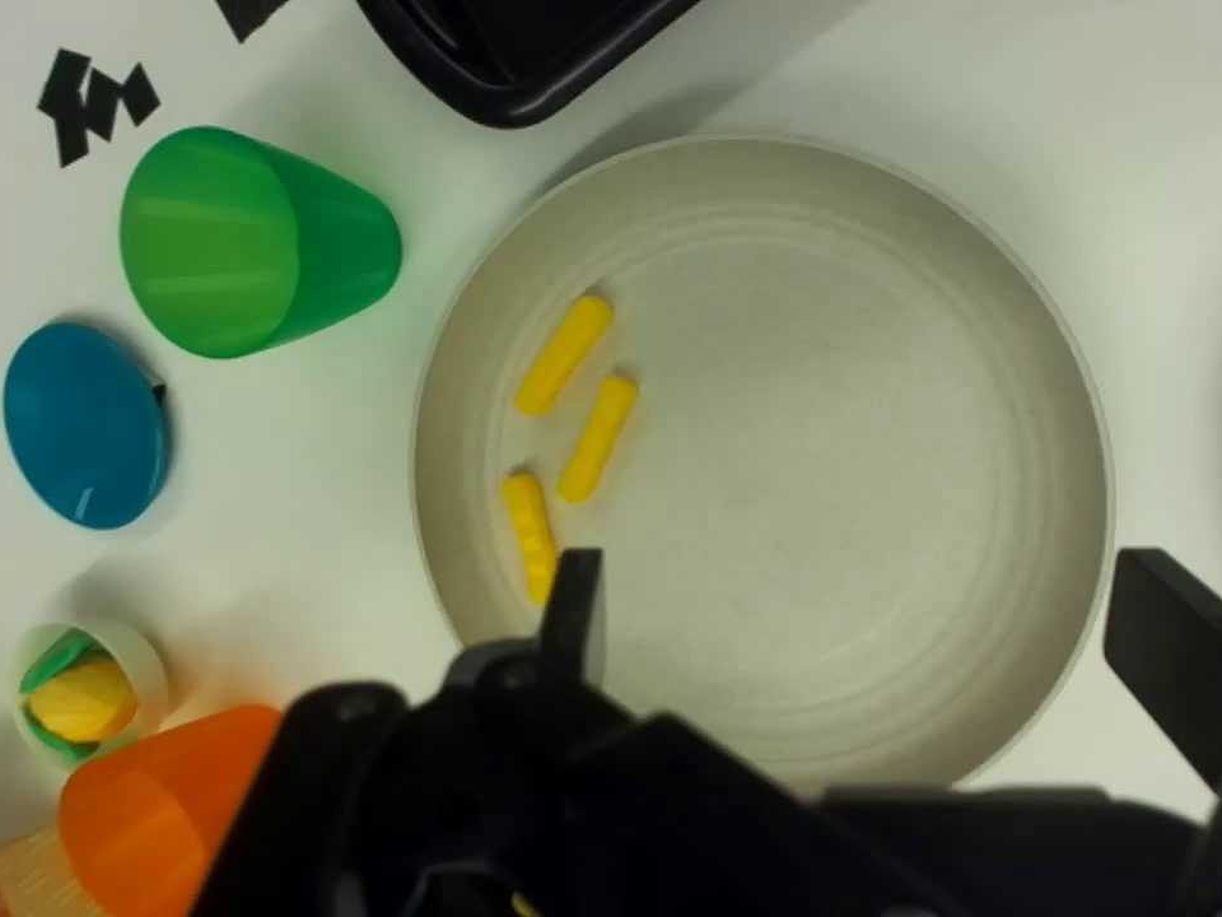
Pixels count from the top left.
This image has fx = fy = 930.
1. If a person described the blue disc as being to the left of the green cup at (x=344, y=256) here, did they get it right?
Yes.
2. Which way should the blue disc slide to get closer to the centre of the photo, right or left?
Right.
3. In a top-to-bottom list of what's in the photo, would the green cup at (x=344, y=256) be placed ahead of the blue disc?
Yes.
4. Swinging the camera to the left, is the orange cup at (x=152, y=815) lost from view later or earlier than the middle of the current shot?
Later.
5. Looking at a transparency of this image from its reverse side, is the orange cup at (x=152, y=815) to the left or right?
Right.
